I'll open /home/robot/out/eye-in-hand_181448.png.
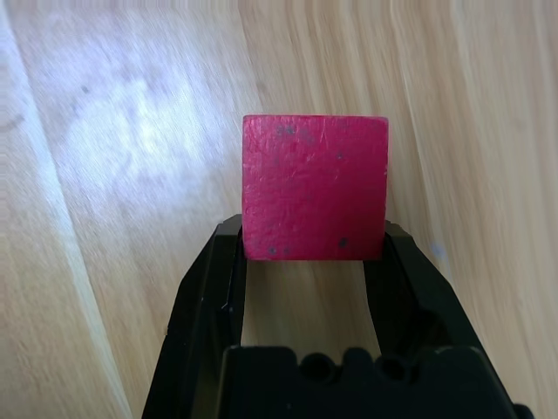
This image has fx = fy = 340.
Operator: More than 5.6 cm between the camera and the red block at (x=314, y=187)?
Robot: yes
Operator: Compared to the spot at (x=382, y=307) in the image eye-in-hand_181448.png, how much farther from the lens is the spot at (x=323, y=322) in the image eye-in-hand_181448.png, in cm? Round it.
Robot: 4 cm
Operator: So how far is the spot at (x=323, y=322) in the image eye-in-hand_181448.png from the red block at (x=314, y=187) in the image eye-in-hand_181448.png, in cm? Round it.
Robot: 7 cm
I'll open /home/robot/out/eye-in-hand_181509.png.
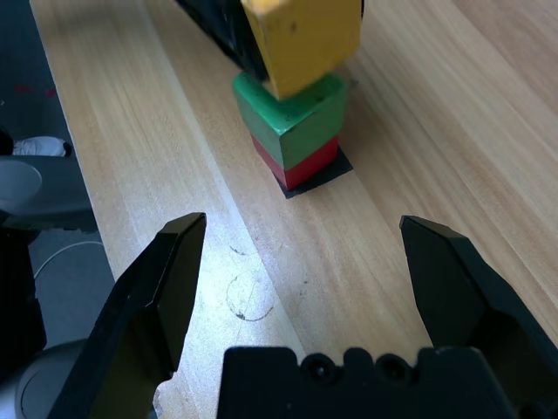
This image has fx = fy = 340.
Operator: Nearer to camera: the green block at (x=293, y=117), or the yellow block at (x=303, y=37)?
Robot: the yellow block
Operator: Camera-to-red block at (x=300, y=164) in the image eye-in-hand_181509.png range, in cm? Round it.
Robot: 21 cm
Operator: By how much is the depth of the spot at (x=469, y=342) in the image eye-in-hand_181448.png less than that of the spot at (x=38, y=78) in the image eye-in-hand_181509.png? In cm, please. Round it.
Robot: 119 cm
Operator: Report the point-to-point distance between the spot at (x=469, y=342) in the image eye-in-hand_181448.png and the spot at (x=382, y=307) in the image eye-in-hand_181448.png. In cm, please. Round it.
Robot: 3 cm
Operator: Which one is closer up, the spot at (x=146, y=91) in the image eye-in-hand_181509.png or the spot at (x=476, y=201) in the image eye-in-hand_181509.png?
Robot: the spot at (x=476, y=201) in the image eye-in-hand_181509.png
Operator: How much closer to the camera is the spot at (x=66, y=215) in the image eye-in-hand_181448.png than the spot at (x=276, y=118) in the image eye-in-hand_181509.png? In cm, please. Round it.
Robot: 3 cm
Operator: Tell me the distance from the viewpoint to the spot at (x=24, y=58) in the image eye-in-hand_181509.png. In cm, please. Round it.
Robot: 130 cm
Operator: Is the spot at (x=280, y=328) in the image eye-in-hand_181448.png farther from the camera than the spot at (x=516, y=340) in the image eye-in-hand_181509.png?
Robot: yes
